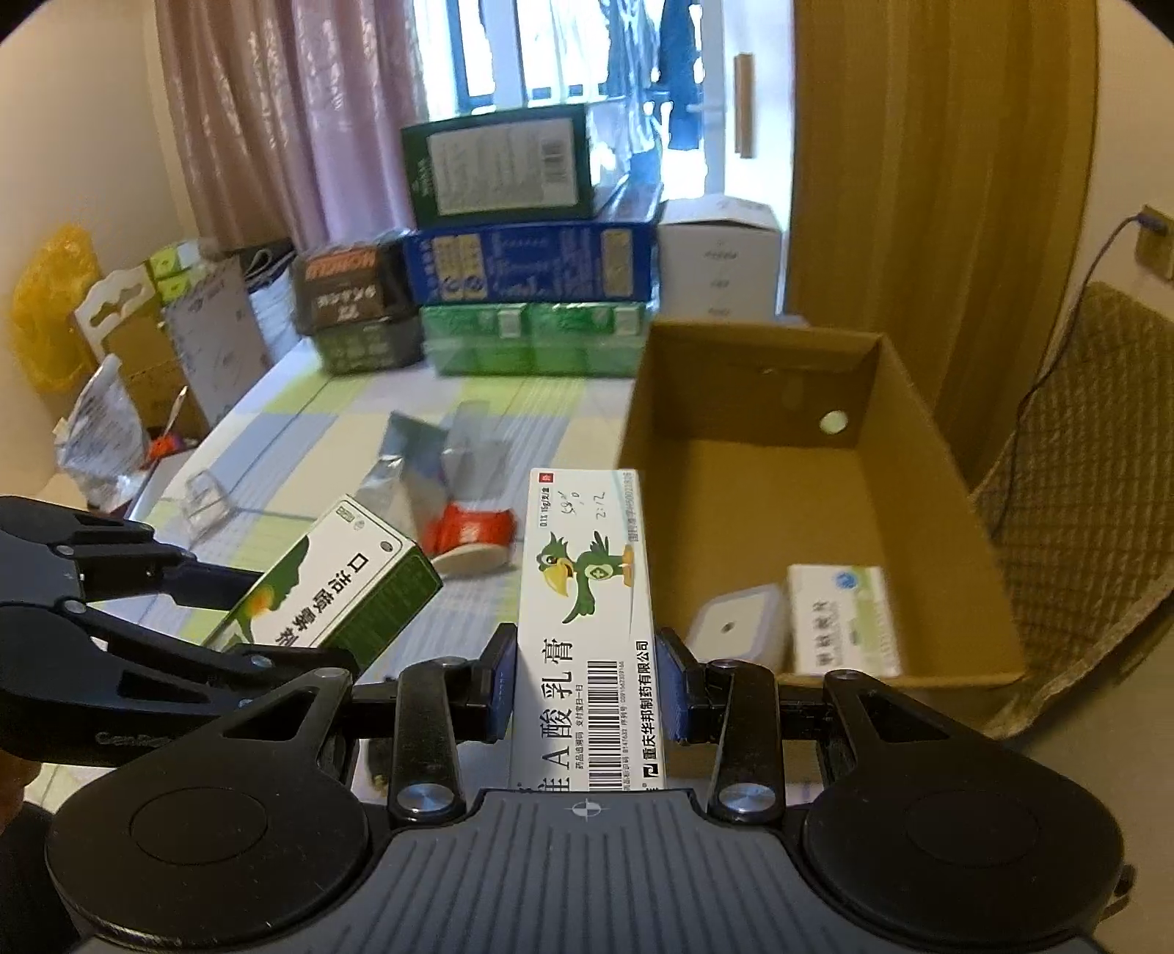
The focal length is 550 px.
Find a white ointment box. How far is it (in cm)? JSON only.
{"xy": [588, 632], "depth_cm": 13.5}
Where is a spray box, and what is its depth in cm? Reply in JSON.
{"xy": [338, 588], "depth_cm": 18.8}
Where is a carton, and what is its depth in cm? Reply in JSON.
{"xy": [742, 390], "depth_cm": 46.5}
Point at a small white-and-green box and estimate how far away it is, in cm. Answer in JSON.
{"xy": [844, 624], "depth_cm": 32.6}
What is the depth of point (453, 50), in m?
1.163
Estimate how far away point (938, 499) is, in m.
0.298
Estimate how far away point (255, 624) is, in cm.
18.2
